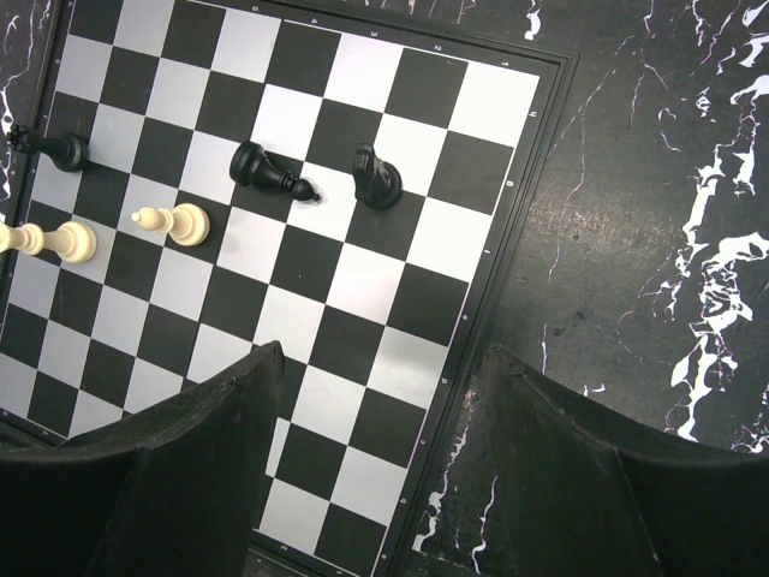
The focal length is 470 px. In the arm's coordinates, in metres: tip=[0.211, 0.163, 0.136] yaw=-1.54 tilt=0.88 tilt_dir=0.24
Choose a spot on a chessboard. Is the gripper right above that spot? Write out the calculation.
Chessboard: pixel (369, 295)
Where the gripper would land: (429, 329)
Offset right in the picture ~ -0.031 m
Offset up in the picture ~ 0.018 m
Picture right, in the arm's axes = (cos(yaw), sin(yaw)) = (cos(-1.54), sin(-1.54)) = (0.031, -1.000)
Picture up, in the arm's axes = (-sin(yaw), cos(yaw)) = (1.000, 0.031)
Move = offset right * picture right + offset up * picture up = -0.031 * (0.031, -1.000) + 0.018 * (1.000, 0.031) = (0.017, 0.032) m
Target = tip + move = (0.211, 0.163) + (0.017, 0.032) = (0.228, 0.195) m
Length of the move = sqrt(0.017**2 + 0.032**2) = 0.036 m
Lined up (within 0.02 m)? 0.036 >= 0.02, so no
